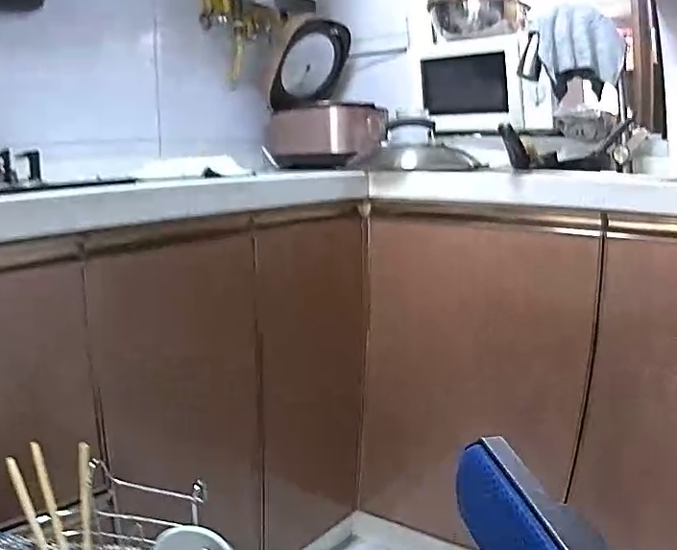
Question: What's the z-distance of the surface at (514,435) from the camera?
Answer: 100.6 centimetres.

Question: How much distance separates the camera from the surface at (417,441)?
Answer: 112.5 centimetres.

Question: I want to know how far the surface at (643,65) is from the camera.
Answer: 120.0 centimetres.

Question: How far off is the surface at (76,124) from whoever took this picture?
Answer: 118.0 centimetres.

